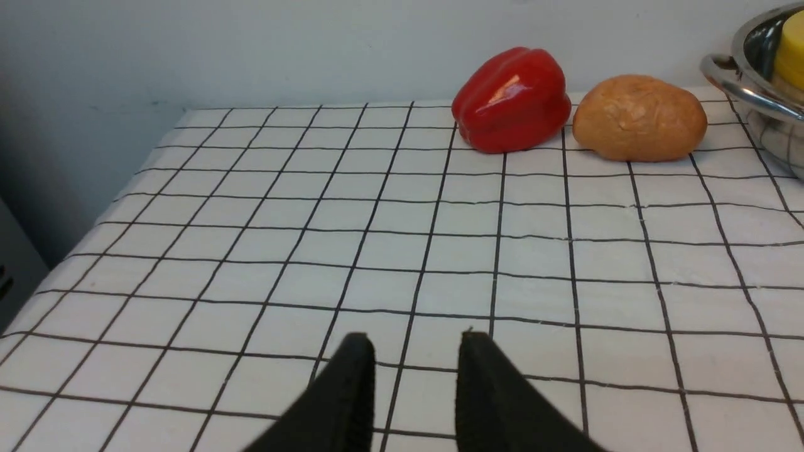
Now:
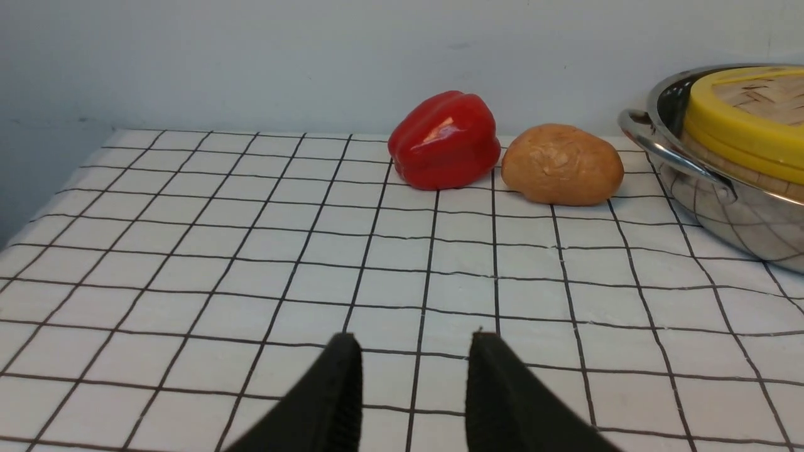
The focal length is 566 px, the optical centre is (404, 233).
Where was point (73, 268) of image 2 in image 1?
[155, 243]
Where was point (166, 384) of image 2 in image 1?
[247, 350]
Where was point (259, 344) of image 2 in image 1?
[333, 310]
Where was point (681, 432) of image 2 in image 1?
[779, 395]
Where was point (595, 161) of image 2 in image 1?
[676, 112]
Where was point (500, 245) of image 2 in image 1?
[573, 206]
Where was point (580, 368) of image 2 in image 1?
[665, 330]
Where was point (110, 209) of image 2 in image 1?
[186, 187]
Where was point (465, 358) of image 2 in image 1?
[540, 322]
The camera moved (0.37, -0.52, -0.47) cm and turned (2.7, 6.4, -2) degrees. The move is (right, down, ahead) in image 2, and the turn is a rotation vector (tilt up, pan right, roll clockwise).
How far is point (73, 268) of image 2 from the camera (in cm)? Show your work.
Same point in image 1: (155, 243)
Lens distortion: small
With the camera's turn undone = (155, 243) rotated by (-2.7, -6.4, 2) degrees = (74, 261)
Shift in y = 261 - 268 = -7 px, too small to triangulate
Depth by eye ≈ 39.5 cm
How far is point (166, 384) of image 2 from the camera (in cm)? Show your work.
Same point in image 1: (247, 350)
Lens distortion: small
With the camera's turn undone = (247, 350) rotated by (-2.7, -6.4, 2) degrees = (170, 376)
Shift in y = 376 - 384 = -8 px, too small to triangulate
Depth by eye ≈ 31.6 cm
